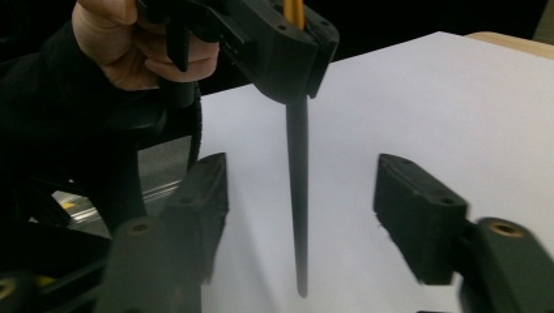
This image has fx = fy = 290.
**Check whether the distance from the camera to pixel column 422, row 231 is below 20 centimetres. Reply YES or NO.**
YES

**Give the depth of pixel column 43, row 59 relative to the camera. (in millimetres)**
213 millimetres

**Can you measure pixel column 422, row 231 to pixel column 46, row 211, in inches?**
59.9 inches

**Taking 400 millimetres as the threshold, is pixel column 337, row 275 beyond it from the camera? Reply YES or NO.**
NO

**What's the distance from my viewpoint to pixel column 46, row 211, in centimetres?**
119.0 centimetres

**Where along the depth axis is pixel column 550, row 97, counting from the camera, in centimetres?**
32.5 centimetres

